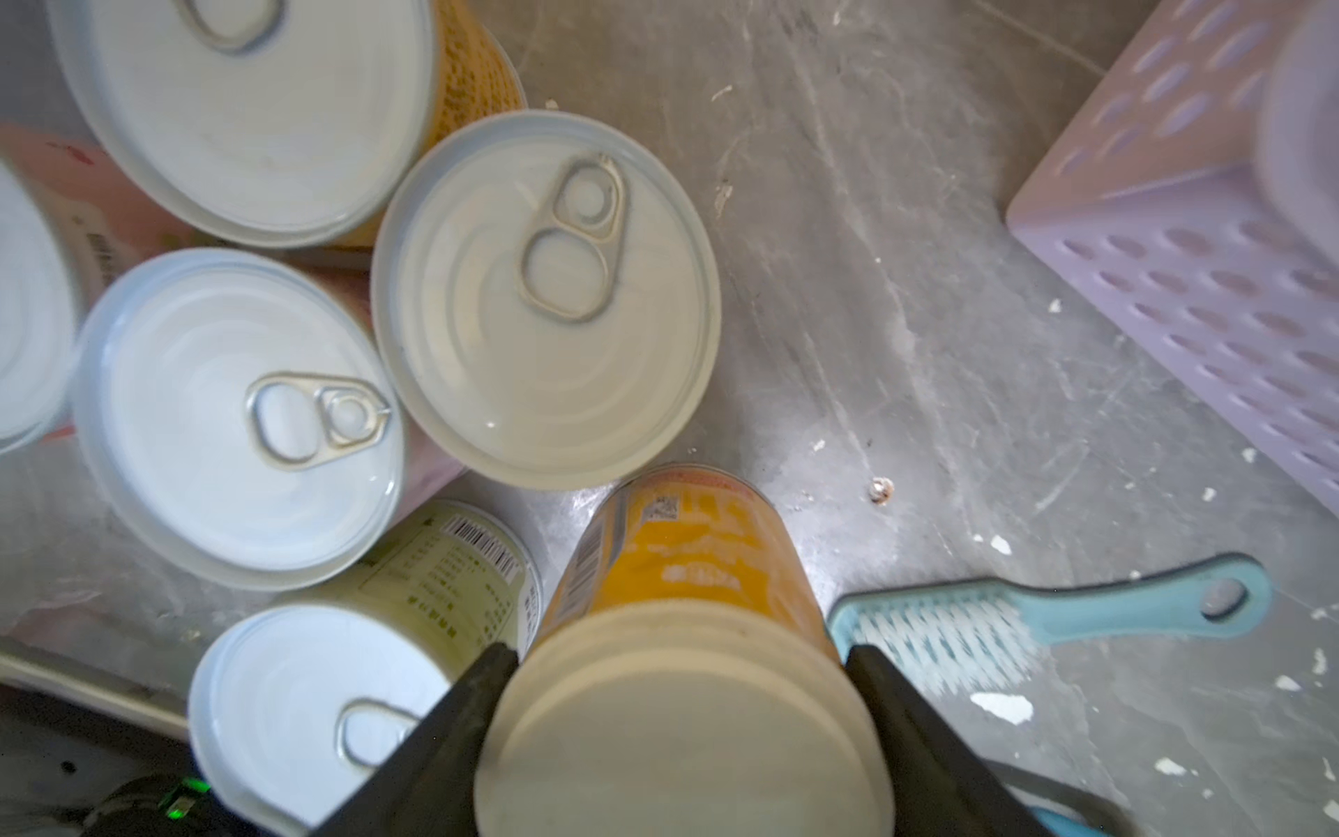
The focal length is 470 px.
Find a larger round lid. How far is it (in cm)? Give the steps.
Location: (546, 286)
Edges: (373, 299), (720, 299)
Size in pixels = 720 - 373 = 347 px
Physical size: about 7.4 cm
Distance = focal length * physical size / size in pixels = 470 * 7.4 / 347 = 10.0 cm
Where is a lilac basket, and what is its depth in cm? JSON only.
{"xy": [1178, 201], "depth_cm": 9.3}
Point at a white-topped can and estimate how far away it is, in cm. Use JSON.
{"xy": [239, 420], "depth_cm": 10.8}
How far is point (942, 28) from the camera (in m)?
0.143
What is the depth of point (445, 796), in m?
0.068
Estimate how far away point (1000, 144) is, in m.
0.149
